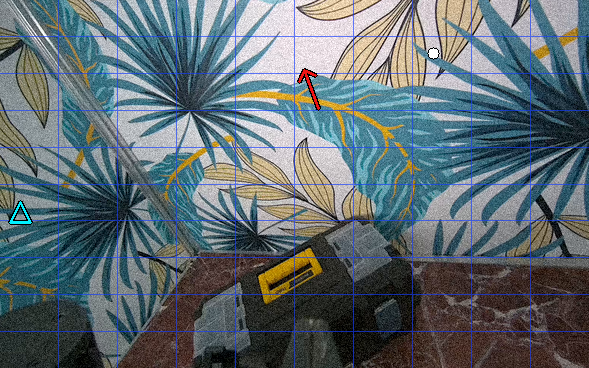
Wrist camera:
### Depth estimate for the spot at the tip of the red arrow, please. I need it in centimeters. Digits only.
51.8

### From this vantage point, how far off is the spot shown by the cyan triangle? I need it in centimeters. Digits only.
61.4

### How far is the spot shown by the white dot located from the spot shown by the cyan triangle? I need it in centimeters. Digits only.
92.0

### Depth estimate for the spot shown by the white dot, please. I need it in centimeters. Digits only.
42.8

